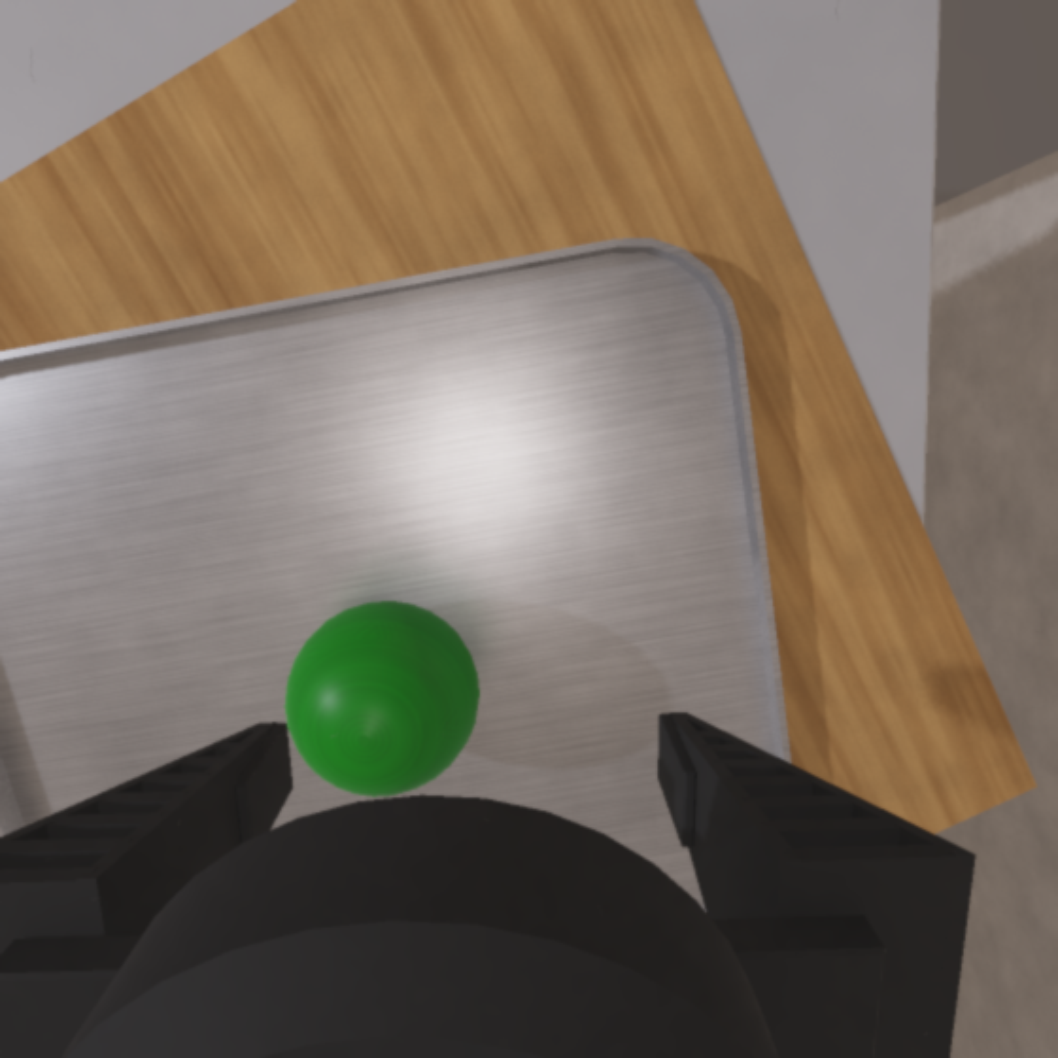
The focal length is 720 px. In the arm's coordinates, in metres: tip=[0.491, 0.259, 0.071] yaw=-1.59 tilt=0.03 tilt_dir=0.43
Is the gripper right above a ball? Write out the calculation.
Ball: at (382, 698)
Spot straight below the gripper: (498, 580)
Error right in the picture ~ -0.034 m
Error up in the picture ~ -0.020 m
Picture right, in the arm's axes = (cos(yaw), sin(yaw)) = (cos(-1.59), sin(-1.59)) = (-0.019, -1.000)
Picture up, in the arm's axes = (-sin(yaw), cos(yaw)) = (1.000, -0.019)
Move = error right * picture right + error up * picture up = -0.034 * (-0.019, -1.000) + (-0.020) * (1.000, -0.019) = (-0.019, 0.034) m
Goal = tip + move = (0.491, 0.259) + (-0.019, 0.034) = (0.472, 0.293) m
Distance to move = sqrt((-0.019)**2 + 0.034**2) = 0.039 m
Lined up (within 0.02 m)? 0.039 >= 0.02, so no
